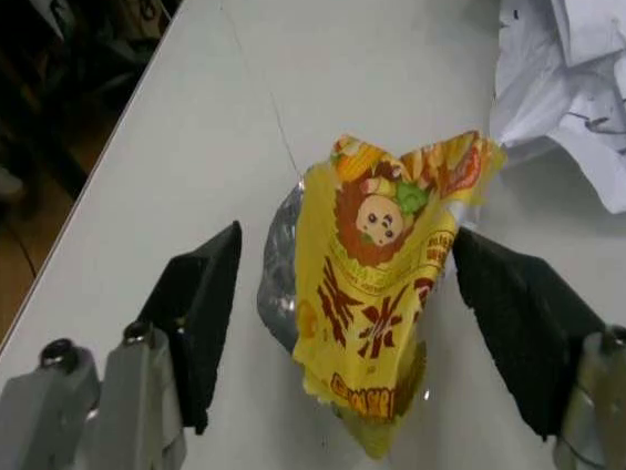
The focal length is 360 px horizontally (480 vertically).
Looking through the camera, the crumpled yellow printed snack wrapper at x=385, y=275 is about 11.3 centimetres away.
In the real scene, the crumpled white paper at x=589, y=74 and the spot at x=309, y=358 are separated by 13.9 centimetres, point to point.
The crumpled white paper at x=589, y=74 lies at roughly 14.1 centimetres from the camera.
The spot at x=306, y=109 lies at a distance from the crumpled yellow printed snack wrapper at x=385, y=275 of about 11.5 centimetres.
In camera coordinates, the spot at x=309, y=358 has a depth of 9.2 centimetres.
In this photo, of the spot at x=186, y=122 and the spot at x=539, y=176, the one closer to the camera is the spot at x=539, y=176.
